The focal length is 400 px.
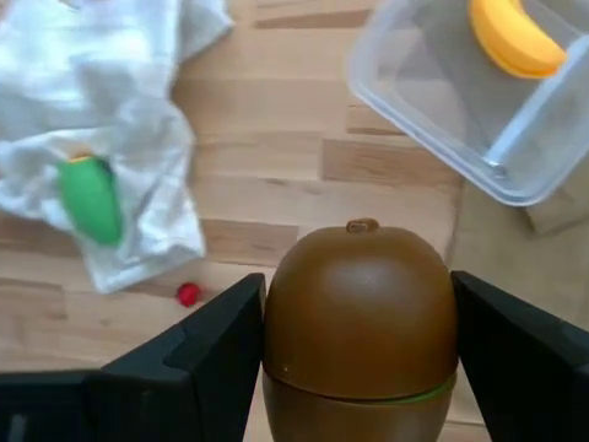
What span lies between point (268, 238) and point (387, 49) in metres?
0.203

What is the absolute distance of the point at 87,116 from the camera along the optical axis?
0.377 meters

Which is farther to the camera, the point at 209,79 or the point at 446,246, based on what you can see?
the point at 209,79

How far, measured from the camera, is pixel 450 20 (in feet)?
1.051

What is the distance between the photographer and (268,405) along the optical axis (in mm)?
96

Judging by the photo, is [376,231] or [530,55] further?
[530,55]

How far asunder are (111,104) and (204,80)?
8.6 centimetres

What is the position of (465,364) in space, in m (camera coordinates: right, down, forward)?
(0.040, 0.034, 0.091)

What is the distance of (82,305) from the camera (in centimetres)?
46.3

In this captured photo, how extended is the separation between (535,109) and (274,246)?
0.850 ft

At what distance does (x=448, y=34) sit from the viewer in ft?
1.059

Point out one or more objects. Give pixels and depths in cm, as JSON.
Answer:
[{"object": "tupperware", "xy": [513, 86], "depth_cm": 31.2}, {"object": "brown egg-shaped kiwi", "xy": [358, 313], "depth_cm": 8.2}]

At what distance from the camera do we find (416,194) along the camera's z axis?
35.2cm

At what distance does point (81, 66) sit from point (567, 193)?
432mm

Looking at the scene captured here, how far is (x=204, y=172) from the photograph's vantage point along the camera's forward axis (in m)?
0.400

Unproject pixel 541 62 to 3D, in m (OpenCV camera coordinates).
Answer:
(0.186, -0.120, 0.285)

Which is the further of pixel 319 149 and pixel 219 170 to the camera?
pixel 219 170

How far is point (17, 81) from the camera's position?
38.0 cm
